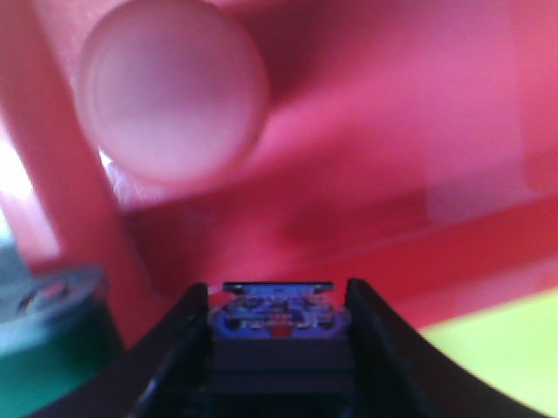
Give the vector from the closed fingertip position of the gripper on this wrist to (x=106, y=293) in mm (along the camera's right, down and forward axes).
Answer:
(-50, -6, 2)

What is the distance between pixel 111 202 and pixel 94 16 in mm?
66

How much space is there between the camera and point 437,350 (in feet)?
0.264

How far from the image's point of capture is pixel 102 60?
3.30 inches

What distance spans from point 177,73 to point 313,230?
103mm

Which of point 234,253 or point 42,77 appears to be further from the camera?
point 234,253

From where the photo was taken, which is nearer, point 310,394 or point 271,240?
point 310,394

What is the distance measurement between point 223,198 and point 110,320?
0.065 metres

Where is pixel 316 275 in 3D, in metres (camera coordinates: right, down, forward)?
(0.016, 0.031, 0.173)

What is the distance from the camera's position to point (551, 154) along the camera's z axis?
0.175 meters

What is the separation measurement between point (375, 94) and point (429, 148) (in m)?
0.031

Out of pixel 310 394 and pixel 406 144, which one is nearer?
pixel 310 394

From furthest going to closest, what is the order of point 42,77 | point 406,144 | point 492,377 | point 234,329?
point 492,377, point 406,144, point 42,77, point 234,329

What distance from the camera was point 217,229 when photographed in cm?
17.1

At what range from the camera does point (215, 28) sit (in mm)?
85

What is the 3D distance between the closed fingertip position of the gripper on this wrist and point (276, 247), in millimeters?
60

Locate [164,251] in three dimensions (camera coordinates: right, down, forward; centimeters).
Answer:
(-4.4, 2.1, 17.0)

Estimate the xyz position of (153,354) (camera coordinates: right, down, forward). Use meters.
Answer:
(-0.023, 0.029, 0.079)

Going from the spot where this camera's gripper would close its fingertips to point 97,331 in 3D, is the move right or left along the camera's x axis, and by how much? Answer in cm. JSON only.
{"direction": "left", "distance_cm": 5.0}

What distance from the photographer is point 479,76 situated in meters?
0.164

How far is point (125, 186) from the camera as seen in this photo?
0.163m

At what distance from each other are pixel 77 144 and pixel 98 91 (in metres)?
0.079

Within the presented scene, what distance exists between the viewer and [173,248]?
171mm

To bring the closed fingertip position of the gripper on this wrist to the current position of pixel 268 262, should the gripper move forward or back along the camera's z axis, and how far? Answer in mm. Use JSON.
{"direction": "forward", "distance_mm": 60}

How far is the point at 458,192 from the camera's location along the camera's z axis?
6.93 inches

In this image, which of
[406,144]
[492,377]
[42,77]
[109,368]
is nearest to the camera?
[109,368]

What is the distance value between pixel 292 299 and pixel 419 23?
11.4 centimetres
